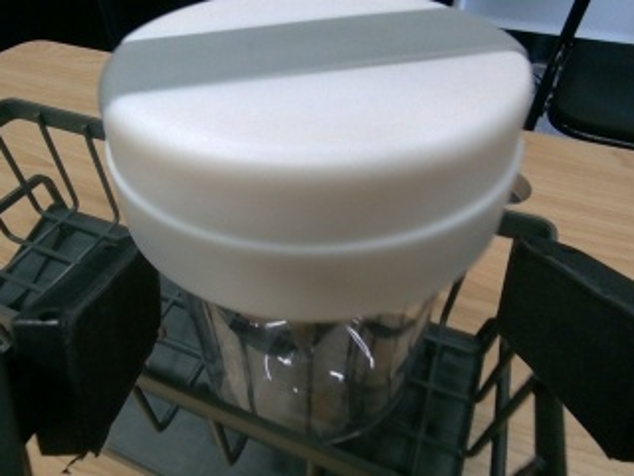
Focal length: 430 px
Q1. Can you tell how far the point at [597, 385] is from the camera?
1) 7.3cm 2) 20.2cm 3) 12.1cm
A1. 1

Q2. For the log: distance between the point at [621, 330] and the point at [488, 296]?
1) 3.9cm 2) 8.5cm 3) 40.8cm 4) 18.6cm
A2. 4

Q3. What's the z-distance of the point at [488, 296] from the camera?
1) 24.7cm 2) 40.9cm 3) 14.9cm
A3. 1

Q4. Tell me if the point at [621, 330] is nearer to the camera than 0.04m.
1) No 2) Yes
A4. 1

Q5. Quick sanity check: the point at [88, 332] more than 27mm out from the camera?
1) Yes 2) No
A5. 1

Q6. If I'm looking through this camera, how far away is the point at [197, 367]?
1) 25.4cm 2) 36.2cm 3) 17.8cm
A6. 3

